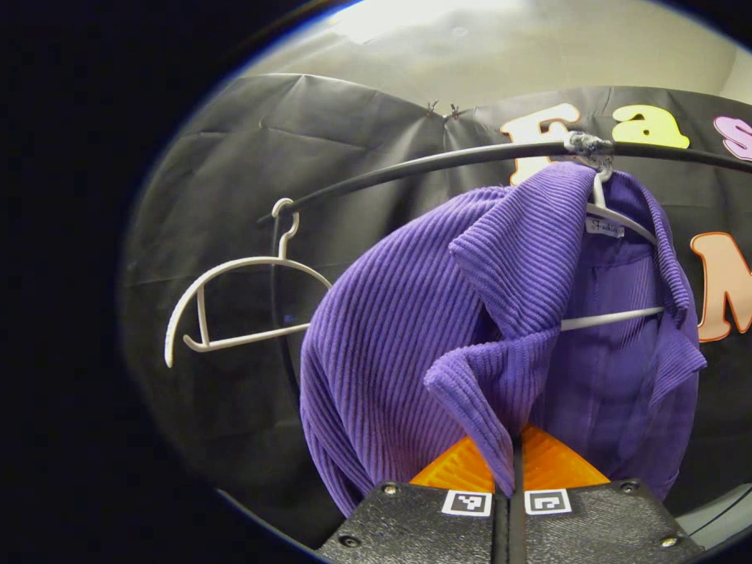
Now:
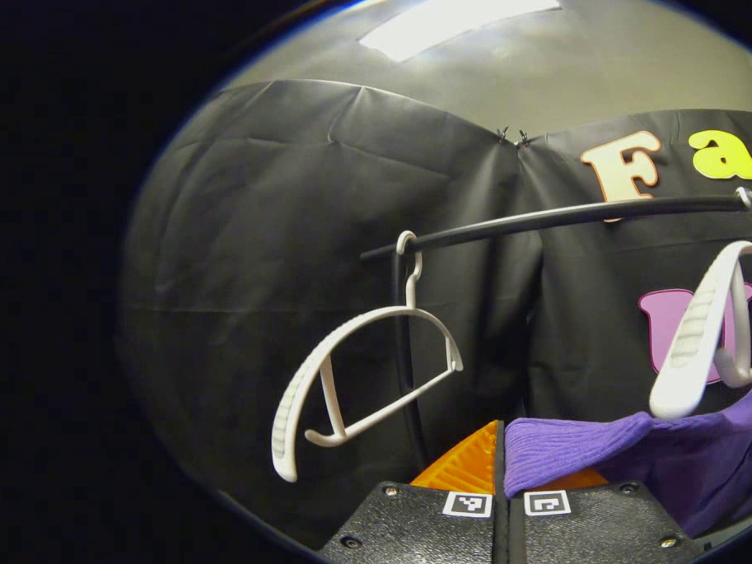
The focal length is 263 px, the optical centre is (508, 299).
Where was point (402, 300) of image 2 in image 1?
[276, 253]
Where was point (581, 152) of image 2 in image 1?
[501, 123]
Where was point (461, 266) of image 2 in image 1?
[363, 235]
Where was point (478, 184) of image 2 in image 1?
[395, 154]
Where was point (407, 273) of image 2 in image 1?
[283, 232]
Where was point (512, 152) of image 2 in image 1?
[438, 124]
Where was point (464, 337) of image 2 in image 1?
hidden
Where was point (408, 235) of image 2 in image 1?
[286, 200]
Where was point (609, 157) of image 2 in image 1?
[526, 128]
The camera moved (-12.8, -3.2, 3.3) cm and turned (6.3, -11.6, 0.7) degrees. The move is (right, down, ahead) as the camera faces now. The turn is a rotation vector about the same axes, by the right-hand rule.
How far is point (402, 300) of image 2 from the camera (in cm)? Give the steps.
Same point in image 1: (276, 253)
Lens distortion: too large to triangulate
Depth: about 24.9 cm
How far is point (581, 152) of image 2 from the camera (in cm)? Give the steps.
Same point in image 1: (501, 123)
Lens distortion: too large to triangulate
Depth: about 74.9 cm
